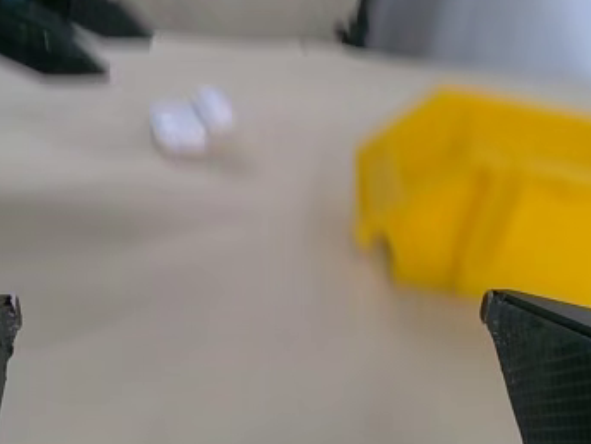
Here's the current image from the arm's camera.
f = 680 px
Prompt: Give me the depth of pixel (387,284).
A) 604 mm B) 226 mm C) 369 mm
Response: C) 369 mm

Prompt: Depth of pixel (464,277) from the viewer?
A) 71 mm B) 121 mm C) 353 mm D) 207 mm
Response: C) 353 mm

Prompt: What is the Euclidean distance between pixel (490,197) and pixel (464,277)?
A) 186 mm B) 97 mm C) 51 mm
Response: C) 51 mm

